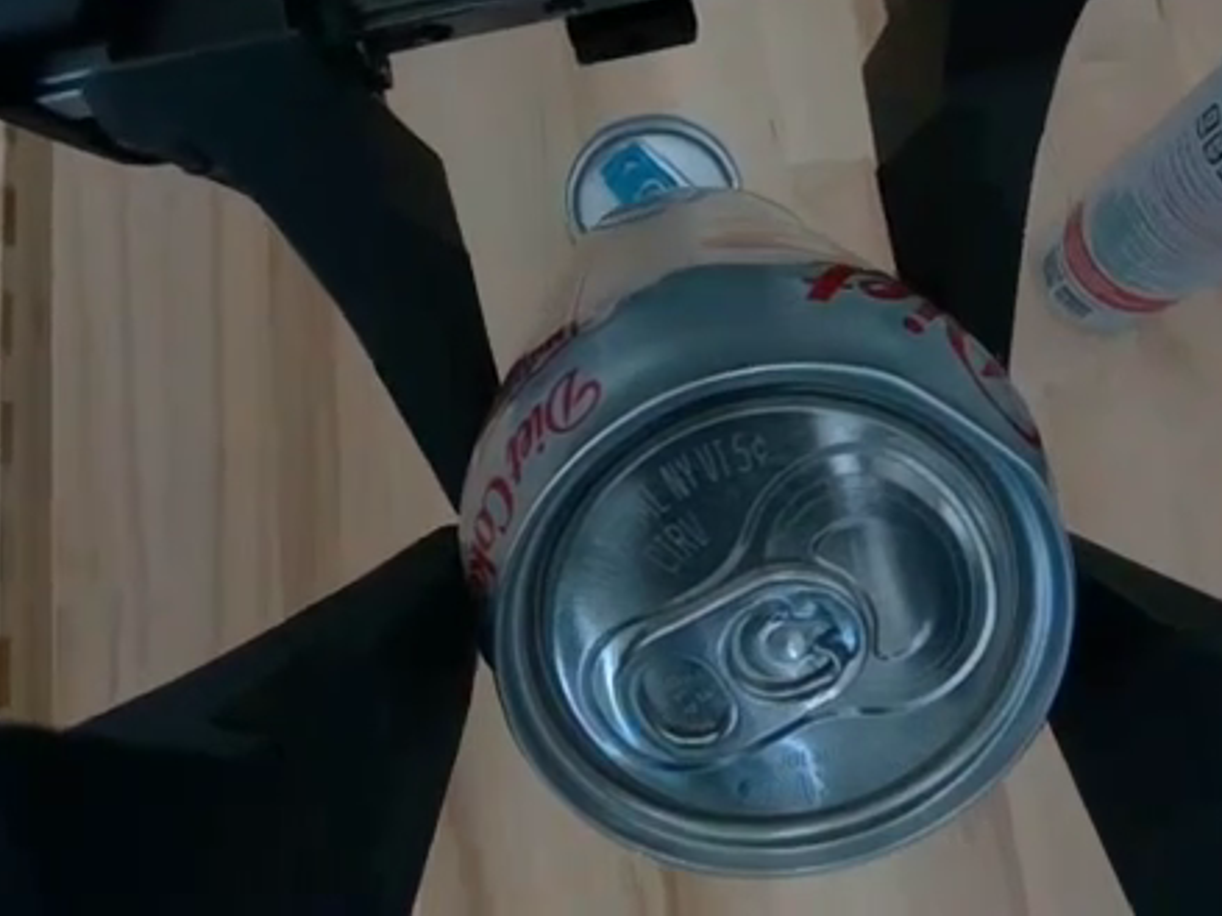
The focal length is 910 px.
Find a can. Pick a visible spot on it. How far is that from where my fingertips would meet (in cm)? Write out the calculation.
Where the fingertips would meet: pixel (774, 581), depth ≈ 11.0 cm
Can: pixel (769, 558), depth ≈ 8.0 cm
Forward = object depth − fingertip depth = 8.0 − 11.0 = -3.0 cm
Right of the fingertips ≈ -0.3 cm
Down from the fingertips ≈ -0.7 cm
Straight-line distance = √(forward² + right² + down²) = √((-3.0)² + (-0.3)² + (-0.7)²) = 3.1 cm
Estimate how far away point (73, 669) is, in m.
0.35
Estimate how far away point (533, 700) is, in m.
0.08
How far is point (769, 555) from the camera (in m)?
0.08
